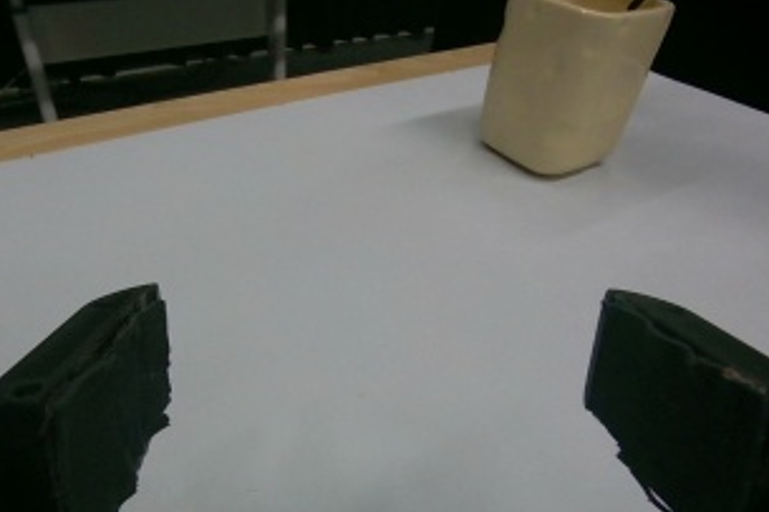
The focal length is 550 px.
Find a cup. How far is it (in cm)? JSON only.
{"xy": [578, 41], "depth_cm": 32.8}
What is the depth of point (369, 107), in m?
0.472
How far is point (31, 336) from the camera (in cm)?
25.2
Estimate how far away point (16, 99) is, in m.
1.821
